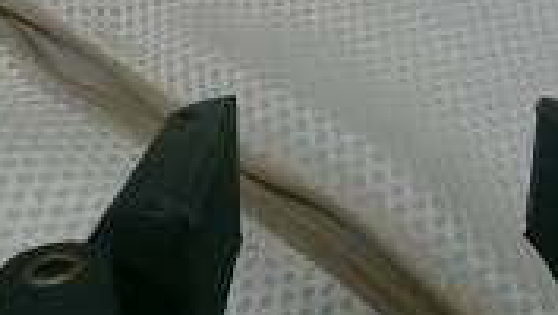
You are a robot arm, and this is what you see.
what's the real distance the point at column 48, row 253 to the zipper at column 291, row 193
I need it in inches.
roughly 3.0 in
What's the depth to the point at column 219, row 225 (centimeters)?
The camera is 8.7 cm from the point at column 219, row 225.
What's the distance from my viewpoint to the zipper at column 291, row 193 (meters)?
I'd say 0.145 m.
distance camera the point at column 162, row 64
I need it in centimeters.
It's 16.5 cm away.
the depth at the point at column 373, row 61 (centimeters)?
Estimated at 16.9 cm.
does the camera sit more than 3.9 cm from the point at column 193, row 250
Yep
